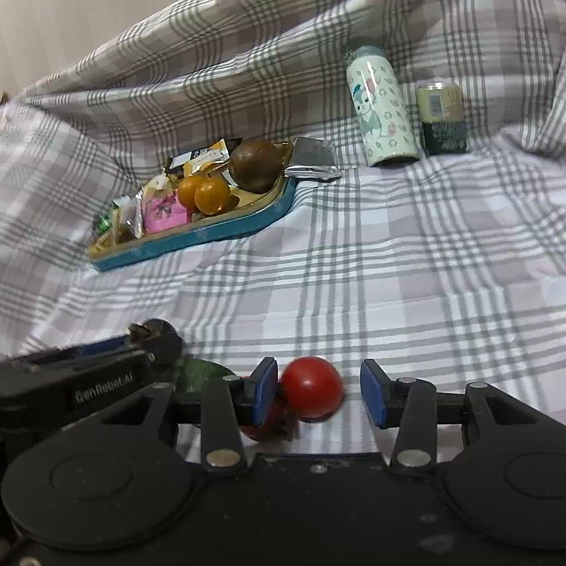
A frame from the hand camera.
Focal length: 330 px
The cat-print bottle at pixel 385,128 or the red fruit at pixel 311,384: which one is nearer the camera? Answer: The red fruit.
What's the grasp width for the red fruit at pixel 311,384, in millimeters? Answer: 31 millimeters.
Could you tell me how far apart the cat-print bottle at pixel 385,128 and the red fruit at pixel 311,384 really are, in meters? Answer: 0.309 meters.
